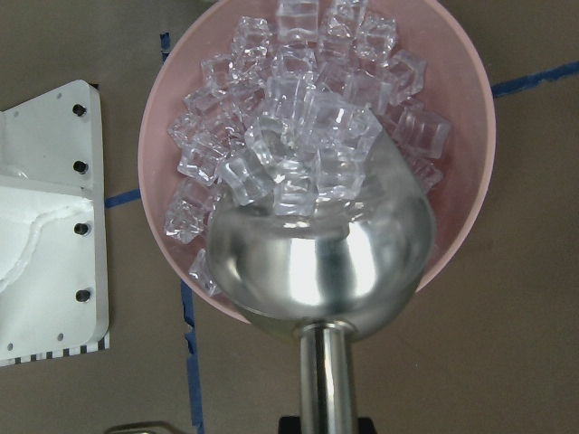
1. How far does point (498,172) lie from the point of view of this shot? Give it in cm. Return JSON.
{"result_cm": 28.3}
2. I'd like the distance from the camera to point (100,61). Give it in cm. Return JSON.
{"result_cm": 43.7}
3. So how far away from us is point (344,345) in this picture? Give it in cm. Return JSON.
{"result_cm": 14.4}
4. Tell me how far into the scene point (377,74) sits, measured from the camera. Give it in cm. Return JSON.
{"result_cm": 25.8}
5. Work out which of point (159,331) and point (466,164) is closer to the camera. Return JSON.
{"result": "point (466,164)"}
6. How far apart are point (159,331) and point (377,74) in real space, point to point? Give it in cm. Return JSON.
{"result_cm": 26.1}
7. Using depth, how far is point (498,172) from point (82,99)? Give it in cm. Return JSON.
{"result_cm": 38.2}
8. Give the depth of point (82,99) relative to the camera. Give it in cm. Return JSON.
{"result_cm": 41.7}
